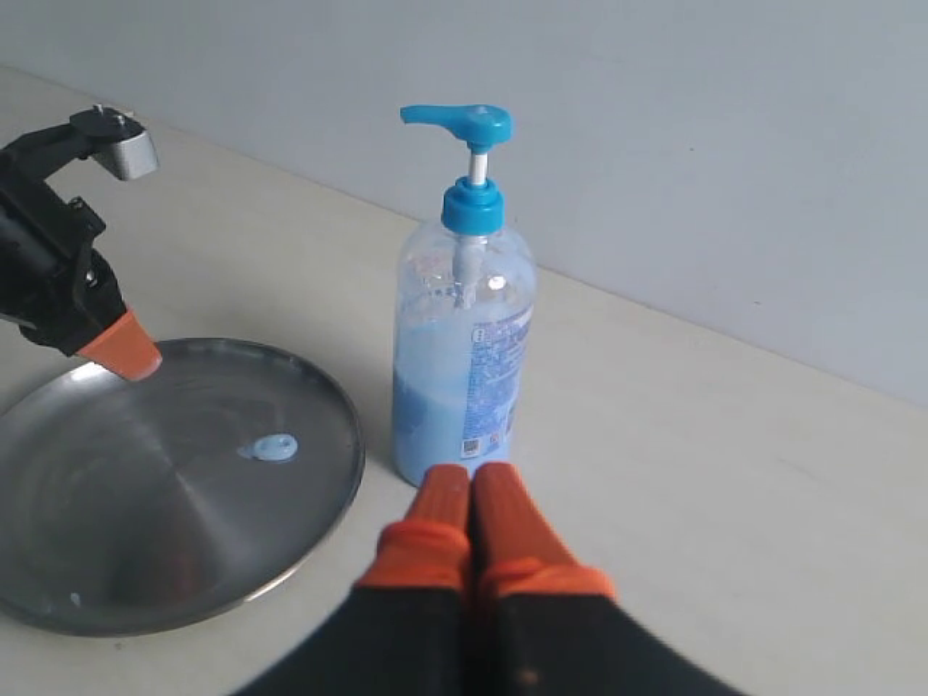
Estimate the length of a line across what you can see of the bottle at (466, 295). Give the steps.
Physical span ≈ 8.3 cm
Opposite edges: (398, 293), (534, 297)
Span in pixels = √((534 − 398)² + (297 − 293)²) = 136 px
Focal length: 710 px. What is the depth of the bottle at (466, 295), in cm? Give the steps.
Depth = focal length × physical span ÷ span in pixels = 710 × 8.3 ÷ 136 = 43.3 cm
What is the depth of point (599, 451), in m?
0.544
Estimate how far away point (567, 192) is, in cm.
69.1
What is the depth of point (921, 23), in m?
0.481
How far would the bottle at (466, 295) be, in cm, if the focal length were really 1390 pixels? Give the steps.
Depth = focal length × physical span ÷ span in pixels = 1390 × 8.3 ÷ 136 = 84.8 cm
